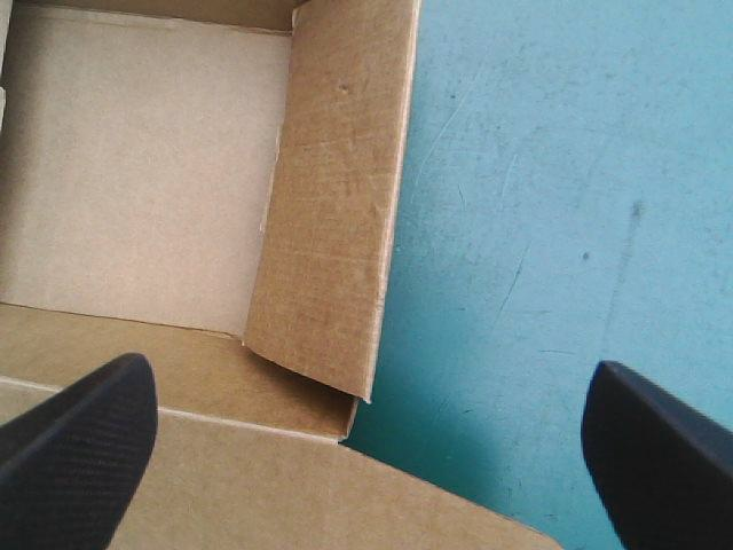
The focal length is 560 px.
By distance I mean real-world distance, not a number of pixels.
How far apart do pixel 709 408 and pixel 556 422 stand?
82mm

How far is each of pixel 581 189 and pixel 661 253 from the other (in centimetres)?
5.5

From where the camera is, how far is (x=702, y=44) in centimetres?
31.8

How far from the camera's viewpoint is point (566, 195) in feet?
1.044

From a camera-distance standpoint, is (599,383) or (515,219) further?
(515,219)

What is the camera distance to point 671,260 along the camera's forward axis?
31.3 cm

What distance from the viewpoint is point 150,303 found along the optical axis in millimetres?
327

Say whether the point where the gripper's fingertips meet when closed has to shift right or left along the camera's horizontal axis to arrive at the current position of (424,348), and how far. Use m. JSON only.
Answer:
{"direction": "right", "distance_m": 0.032}

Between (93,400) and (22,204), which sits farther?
(22,204)

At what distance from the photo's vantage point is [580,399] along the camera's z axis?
0.311 m

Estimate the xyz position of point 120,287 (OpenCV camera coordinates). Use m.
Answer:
(-0.141, 0.022, 0.328)

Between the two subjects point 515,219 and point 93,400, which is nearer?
point 93,400

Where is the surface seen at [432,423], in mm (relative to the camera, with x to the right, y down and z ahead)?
(37, 97, 315)

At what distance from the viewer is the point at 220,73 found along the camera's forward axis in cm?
33.3

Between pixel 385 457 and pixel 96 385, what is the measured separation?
0.789 ft

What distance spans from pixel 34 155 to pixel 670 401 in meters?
0.350

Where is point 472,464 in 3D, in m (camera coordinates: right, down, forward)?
(0.059, 0.119, 0.312)

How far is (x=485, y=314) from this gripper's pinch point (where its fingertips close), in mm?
206

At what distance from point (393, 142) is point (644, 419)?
0.418 ft

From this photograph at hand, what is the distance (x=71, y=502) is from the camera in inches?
3.58

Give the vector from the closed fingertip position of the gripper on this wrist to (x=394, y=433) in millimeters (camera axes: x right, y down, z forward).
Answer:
(15, 71, 193)

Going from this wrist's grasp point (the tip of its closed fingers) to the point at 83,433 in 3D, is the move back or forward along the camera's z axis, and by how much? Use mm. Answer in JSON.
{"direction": "back", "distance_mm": 29}

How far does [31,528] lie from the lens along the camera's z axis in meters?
0.080

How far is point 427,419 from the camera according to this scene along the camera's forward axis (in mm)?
315

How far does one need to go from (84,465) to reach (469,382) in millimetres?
247
